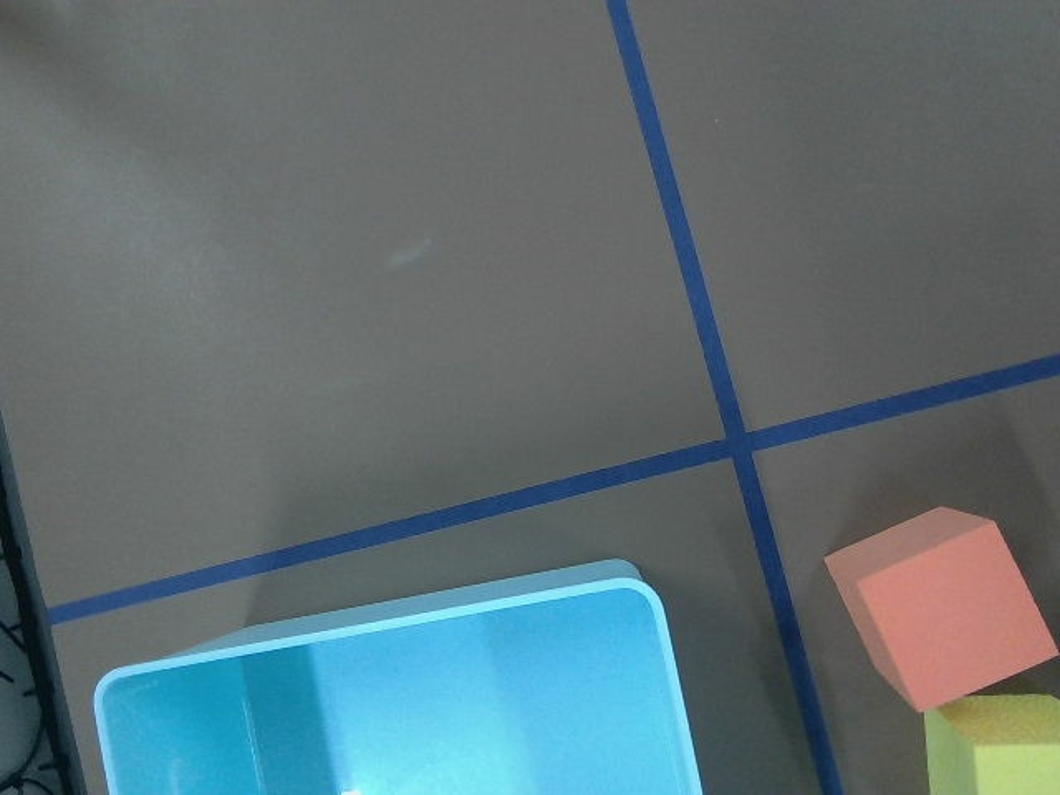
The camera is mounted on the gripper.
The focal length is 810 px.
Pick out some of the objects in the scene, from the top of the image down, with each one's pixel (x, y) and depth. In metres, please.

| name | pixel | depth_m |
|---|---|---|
| pink cube | [938, 600] | 0.324 |
| blue plastic bin | [565, 681] | 0.399 |

